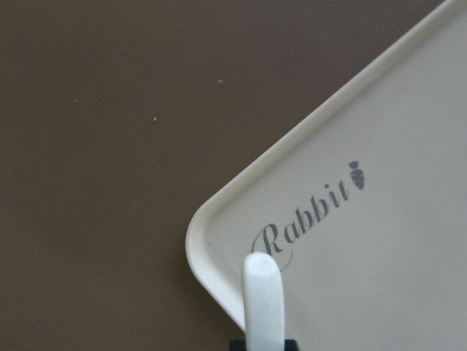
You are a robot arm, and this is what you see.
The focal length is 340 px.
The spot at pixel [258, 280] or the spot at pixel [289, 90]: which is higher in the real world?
The spot at pixel [258, 280] is higher.
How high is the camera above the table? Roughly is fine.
The camera is at 8 inches.
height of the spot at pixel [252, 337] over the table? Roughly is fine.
Its height is 3 inches.
